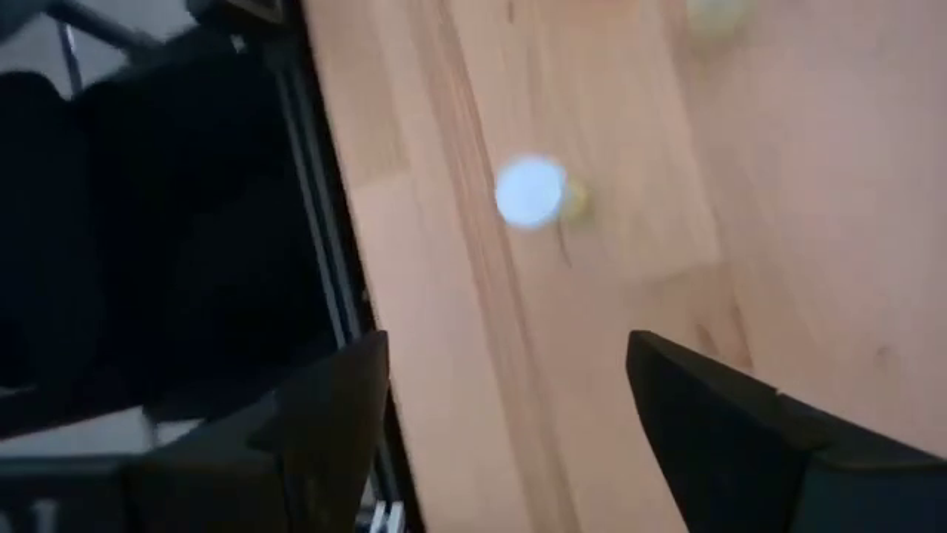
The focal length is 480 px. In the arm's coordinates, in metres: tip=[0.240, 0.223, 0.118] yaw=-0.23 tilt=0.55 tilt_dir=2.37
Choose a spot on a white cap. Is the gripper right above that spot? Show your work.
White cap: pixel (530, 179)
Going straight down, the gripper lands at: (622, 282)
Error right in the image: about -0.022 m
Error up in the image: about 0.043 m
Image right, in the arm's axes = (cos(yaw), sin(yaw)) = (cos(-0.23), sin(-0.23)) = (0.974, -0.228)
Image up, in the arm's axes = (-sin(yaw), cos(yaw)) = (0.228, 0.974)
Move = error right * image right + error up * image up = -0.022 * (0.974, -0.228) + 0.043 * (0.228, 0.974) = (-0.012, 0.047) m
Target = tip + move = (0.240, 0.223) + (-0.012, 0.047) = (0.228, 0.270) m
Distance to move = sqrt((-0.012)^2 + 0.047^2) = 0.049 m
Lined up (within 0.02 m)? 0.049 >= 0.02, so no
